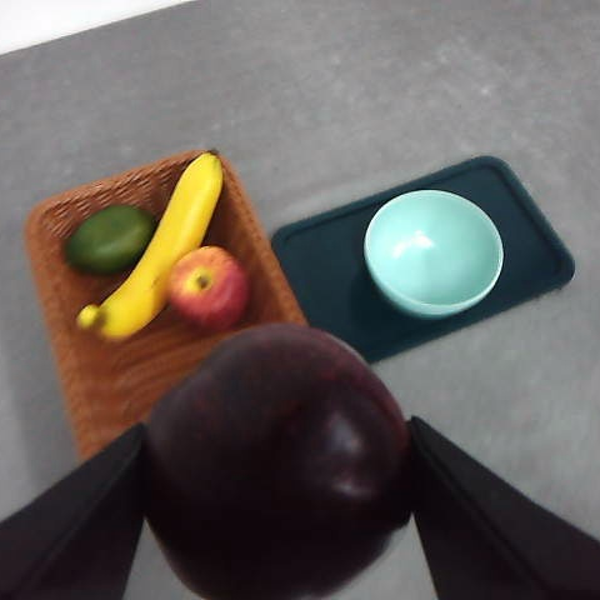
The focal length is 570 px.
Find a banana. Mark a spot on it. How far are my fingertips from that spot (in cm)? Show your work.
Where the fingertips would meet: pixel (285, 437), depth ≈ 12.3 cm
Banana: pixel (136, 303), depth ≈ 48.3 cm
Ahead = object depth - fingertip depth = 48.3 - 12.3 = 36.0 cm
Right of the fingertips ≈ -12.3 cm
Down from the fingertips ≈ -2.8 cm
Total distance = √(ahead² + right² + down²) = √(36.0² + (-12.3)² + (-2.8)²) = 38.1 cm
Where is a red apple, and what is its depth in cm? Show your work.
Position in the image: (209, 281)
Opposite edges: (181, 260), (239, 318)
Span in pixels = √((239 - 181)² + (318 - 260)²) = 82 px
Physical span ≈ 7.0 cm
Depth = focal length × physical span / span in pixels = 570 × 7.0 / 82 = 48.7 cm
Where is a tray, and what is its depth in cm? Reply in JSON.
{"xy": [319, 249], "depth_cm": 57.6}
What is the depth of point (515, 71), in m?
0.69
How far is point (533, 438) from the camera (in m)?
0.49
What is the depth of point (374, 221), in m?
0.52
